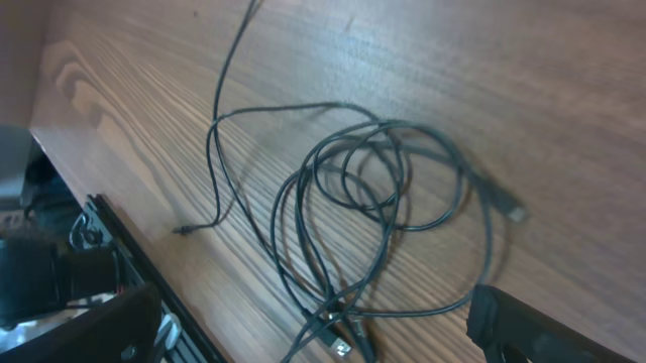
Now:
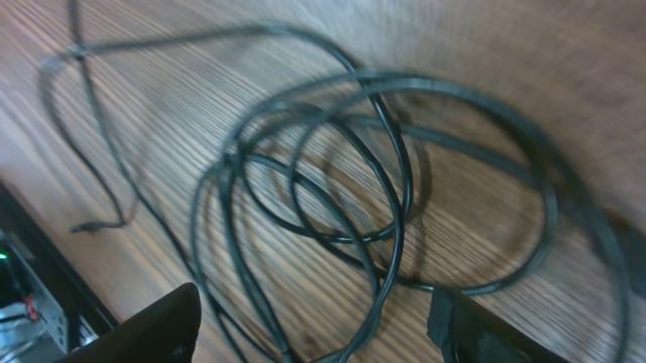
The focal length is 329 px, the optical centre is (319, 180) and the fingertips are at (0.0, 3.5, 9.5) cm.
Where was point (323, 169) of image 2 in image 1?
[358, 173]
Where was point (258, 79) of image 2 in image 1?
[327, 127]
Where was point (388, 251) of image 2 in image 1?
[390, 211]
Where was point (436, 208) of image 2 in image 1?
[414, 185]
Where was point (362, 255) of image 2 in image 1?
[379, 215]
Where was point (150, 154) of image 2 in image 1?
[250, 173]
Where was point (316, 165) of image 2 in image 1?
[354, 170]
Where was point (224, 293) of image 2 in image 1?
[287, 263]
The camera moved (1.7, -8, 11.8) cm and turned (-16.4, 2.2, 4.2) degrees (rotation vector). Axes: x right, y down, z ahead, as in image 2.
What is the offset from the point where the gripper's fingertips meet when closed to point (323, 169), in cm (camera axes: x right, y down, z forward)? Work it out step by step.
In image 1: (358, 173)
Lens distortion: small
Corrected for the turn = (358, 173) rotated by (16.4, -2.2, -4.2) degrees = (343, 73)
Parallax in y = 73 - 169 = -96 px
Pixels from centre = 73 - 180 = -107 px
Depth = (focal length * move down - pixels from centre * move ahead) / parallax = (329 * (-8) - (-107) * 11.8) / (-96) = (-2632 - (-1262.6)) / (-96) = -1369.4 / (-96) = 14.3 cm
Right of the camera = (x - centre x) * depth / focal length = (323 - 319) * 14.3 / 329 = 0.2 cm
Down from the camera = (y - centre y) * depth / focal length = (169 - 180) * 14.3 / 329 = -0.5 cm
Offset = (right, down, depth) - fingertips = (0.2, -0.5, 14.3) - (0.0, 3.5, 9.5) = (0.2, -4.0, 4.8) cm
Would the fingertips close on that exact spot? no
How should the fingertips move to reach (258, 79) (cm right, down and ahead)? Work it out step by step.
In image 1: (327, 127)
Lens distortion: small
Corrected for the turn = (327, 127) rotated by (16.4, -2.2, -4.2) degrees = (306, 23)
Parallax in y = 23 - 79 = -56 px
Pixels from centre = 23 - 180 = -157 px
Depth = (focal length * move down - pixels from centre * move ahead) / parallax = (329 * (-8) - (-157) * 11.8) / (-56) = (-2632 - (-1852.6)) / (-56) = -779.4 / (-56) = 13.9 cm
Right of the camera = (x - centre x) * depth / focal length = (258 - 319) * 13.9 / 329 = -2.6 cm
Down from the camera = (y - centre y) * depth / focal length = (79 - 180) * 13.9 / 329 = -4.3 cm
Offset = (right, down, depth) - fingertips = (-2.6, -4.3, 13.9) - (0.0, 3.5, 9.5) = (-2.6, -7.8, 4.4) cm
Would the fingertips close on that exact spot? no
